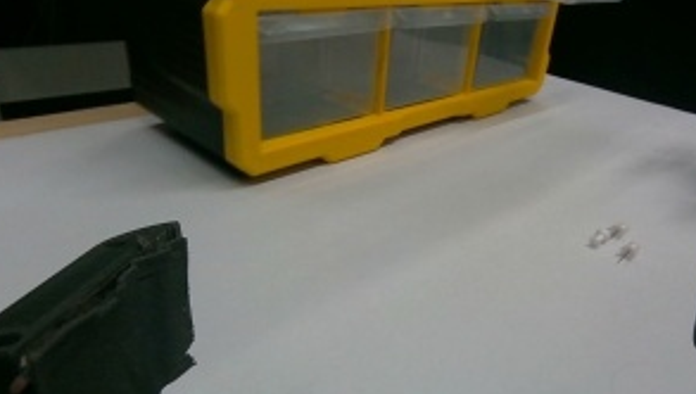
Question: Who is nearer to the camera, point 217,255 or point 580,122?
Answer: point 217,255

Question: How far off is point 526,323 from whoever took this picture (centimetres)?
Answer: 23.6 cm

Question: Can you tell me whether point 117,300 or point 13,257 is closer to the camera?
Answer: point 117,300

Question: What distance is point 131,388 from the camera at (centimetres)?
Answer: 7.6 cm

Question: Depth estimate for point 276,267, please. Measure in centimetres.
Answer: 26.5 cm

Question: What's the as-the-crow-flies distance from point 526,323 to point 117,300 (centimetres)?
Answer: 20.5 cm

